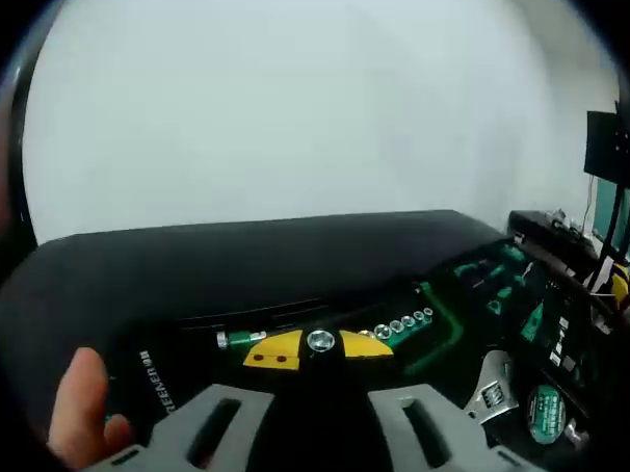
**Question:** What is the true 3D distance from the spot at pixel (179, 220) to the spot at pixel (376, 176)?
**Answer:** Somewhere around 41.8 centimeters.

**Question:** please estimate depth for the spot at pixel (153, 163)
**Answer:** Depth: 29.0 centimeters.

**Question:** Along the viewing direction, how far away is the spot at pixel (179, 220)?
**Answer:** Its depth is about 34.9 centimeters.

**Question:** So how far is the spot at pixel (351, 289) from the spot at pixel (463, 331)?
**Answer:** Around 10.4 centimeters.

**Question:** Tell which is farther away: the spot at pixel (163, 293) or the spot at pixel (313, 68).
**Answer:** That's the spot at pixel (313, 68).

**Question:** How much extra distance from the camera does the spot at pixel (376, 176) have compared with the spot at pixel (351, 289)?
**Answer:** 28.0 centimeters farther.

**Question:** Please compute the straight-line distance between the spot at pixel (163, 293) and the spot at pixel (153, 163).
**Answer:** Best guess: 26.8 centimeters.

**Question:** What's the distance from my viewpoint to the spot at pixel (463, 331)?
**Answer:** Its depth is about 13.4 centimeters.

